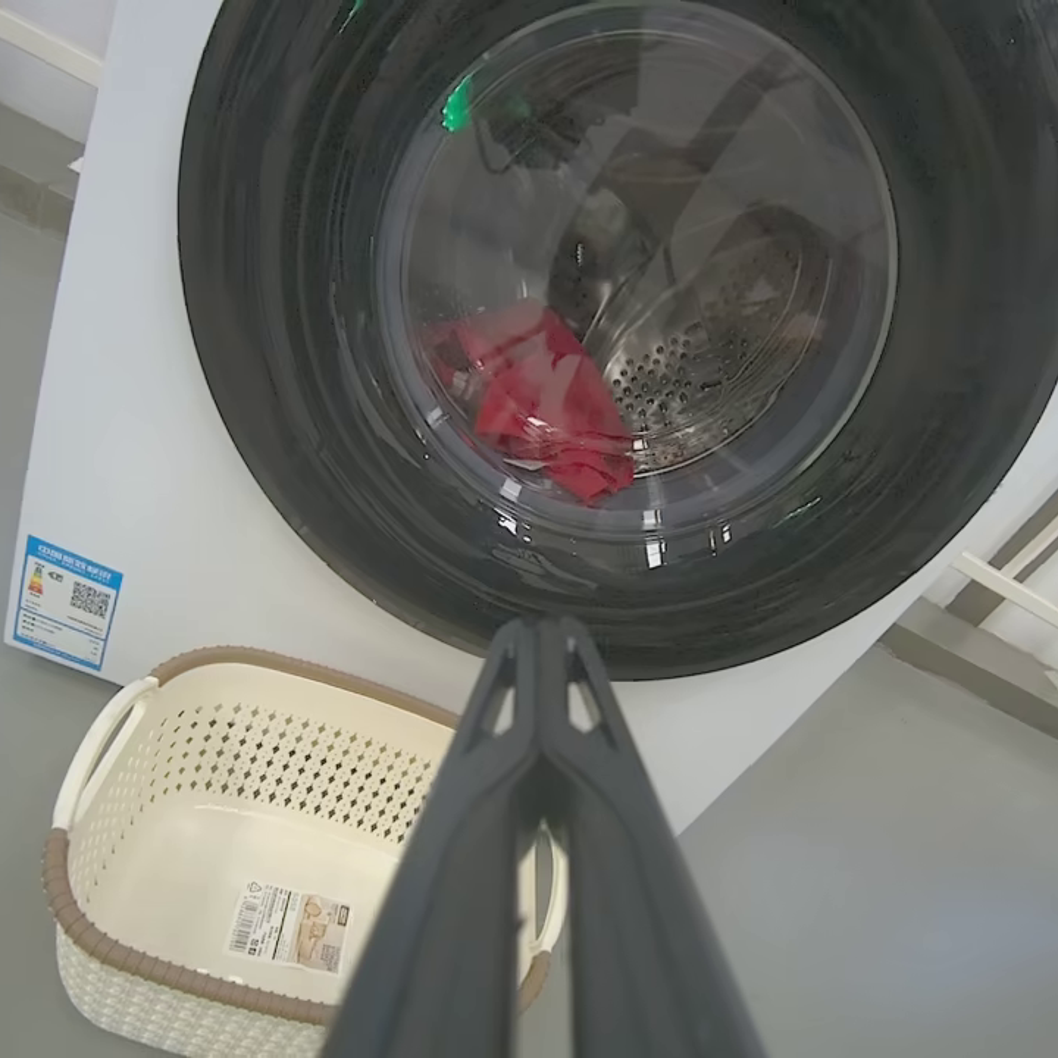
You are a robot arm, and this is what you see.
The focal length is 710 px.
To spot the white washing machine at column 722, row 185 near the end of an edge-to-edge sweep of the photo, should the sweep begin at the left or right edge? left
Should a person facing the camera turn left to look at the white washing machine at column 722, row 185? yes
